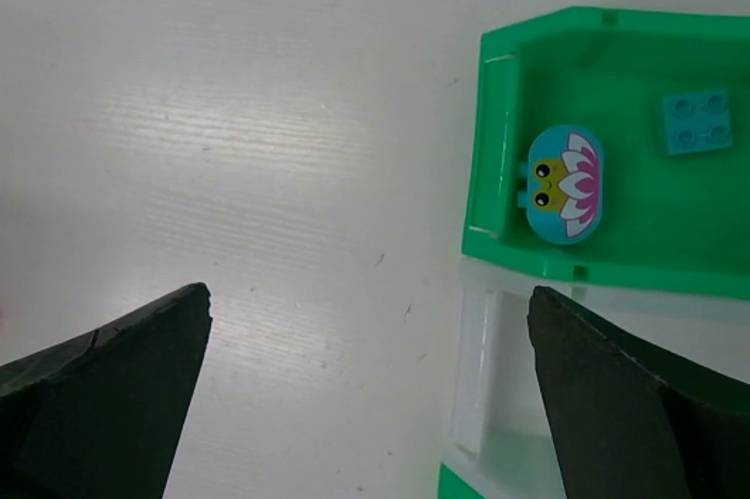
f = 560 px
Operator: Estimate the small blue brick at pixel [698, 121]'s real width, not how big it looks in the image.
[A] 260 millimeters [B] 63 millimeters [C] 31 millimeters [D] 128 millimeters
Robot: C
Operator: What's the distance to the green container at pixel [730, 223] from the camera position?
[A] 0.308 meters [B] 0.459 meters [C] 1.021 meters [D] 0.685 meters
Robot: A
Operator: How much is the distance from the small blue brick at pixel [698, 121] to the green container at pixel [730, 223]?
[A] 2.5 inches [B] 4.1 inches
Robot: A
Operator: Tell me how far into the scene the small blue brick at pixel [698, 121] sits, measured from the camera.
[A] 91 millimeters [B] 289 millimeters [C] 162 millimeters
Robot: B
